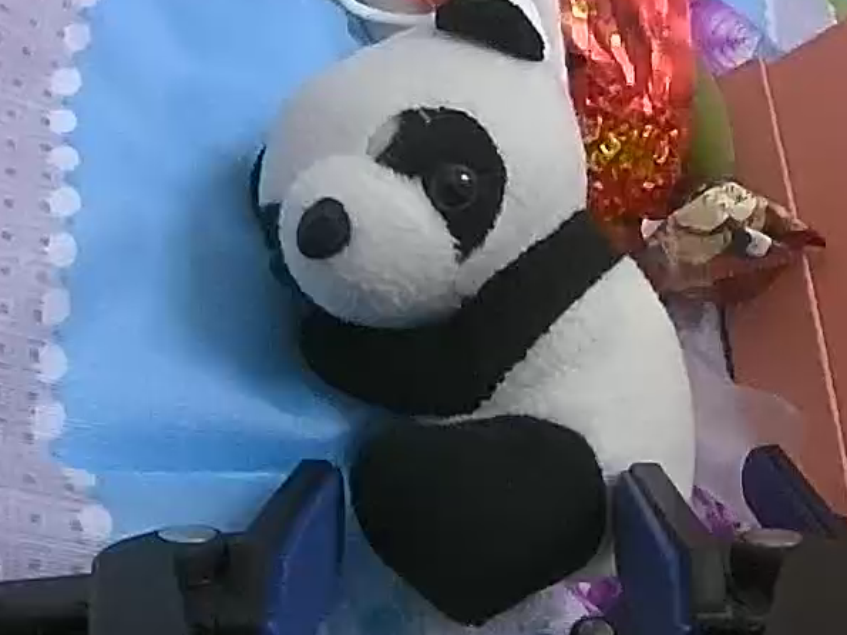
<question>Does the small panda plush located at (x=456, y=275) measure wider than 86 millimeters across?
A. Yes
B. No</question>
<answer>B.</answer>
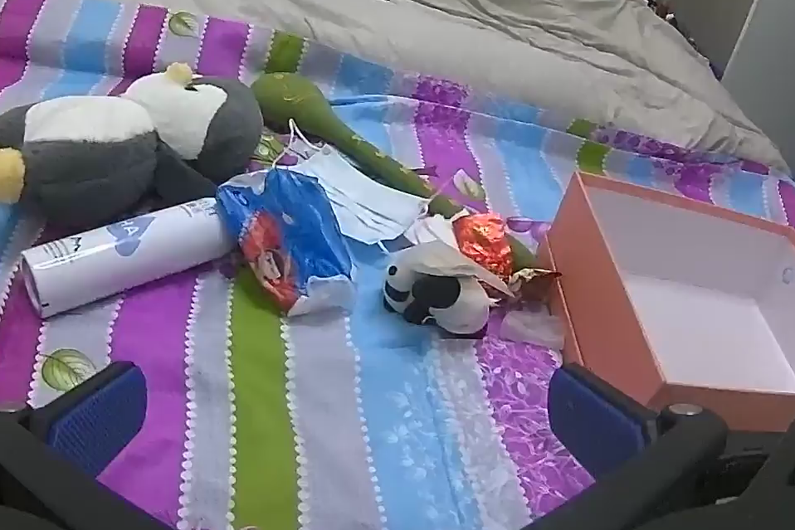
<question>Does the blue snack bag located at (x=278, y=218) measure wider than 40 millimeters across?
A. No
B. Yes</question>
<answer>B.</answer>
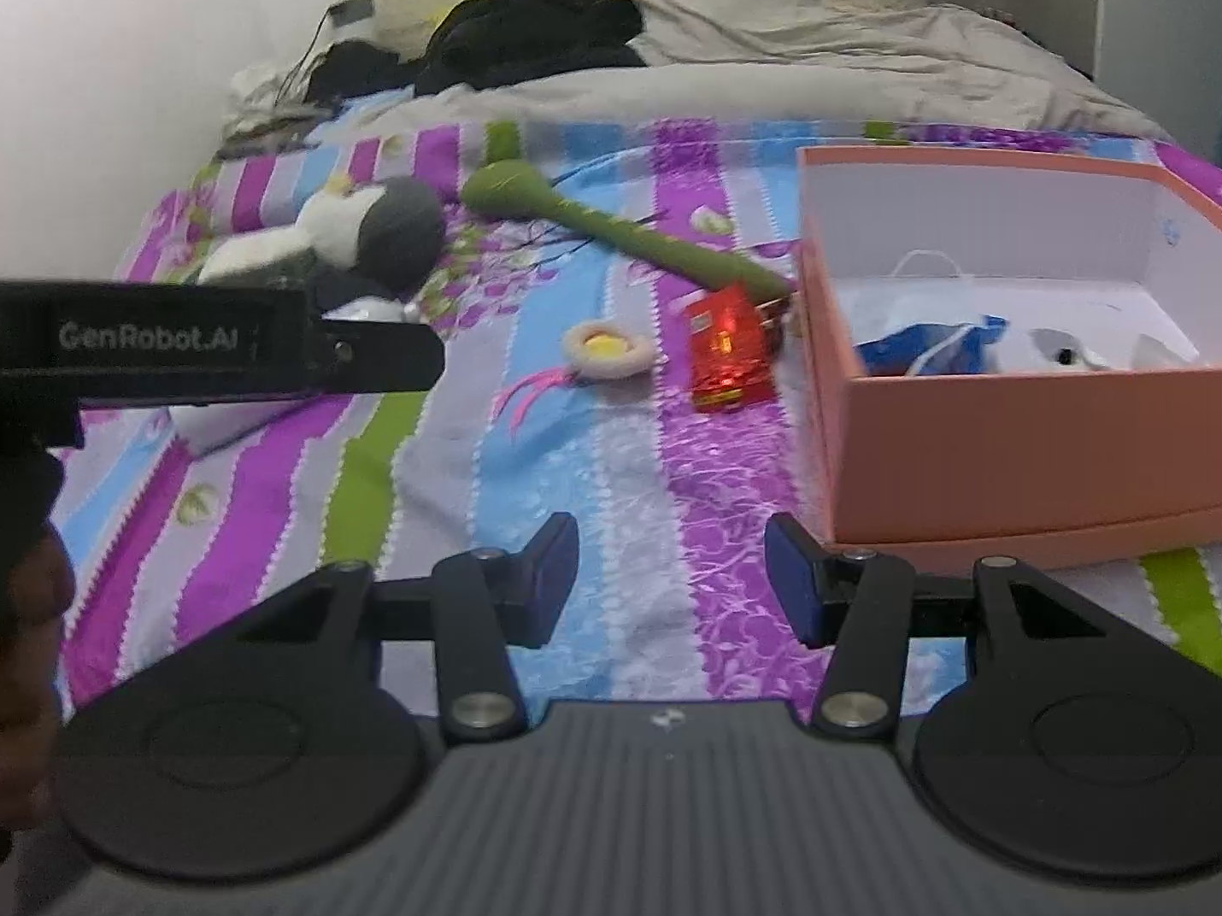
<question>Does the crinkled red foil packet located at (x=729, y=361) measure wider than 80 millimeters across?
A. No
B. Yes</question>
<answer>A.</answer>
